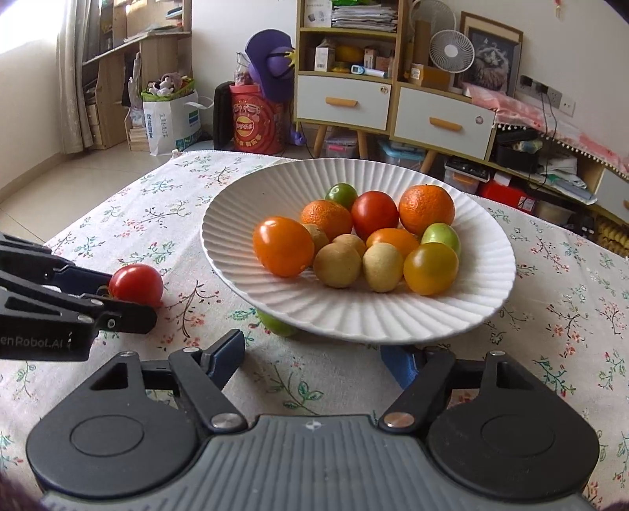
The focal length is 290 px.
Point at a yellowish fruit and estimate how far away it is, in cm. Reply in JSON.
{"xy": [383, 261], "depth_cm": 15.7}
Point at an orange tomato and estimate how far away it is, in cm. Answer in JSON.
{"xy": [282, 243], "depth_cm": 14.9}
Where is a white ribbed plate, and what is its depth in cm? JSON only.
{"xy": [400, 316], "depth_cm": 13.1}
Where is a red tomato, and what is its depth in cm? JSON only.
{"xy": [374, 210], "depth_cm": 20.1}
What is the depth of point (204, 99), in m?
1.317
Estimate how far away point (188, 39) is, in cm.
119.4
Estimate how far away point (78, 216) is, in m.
0.901
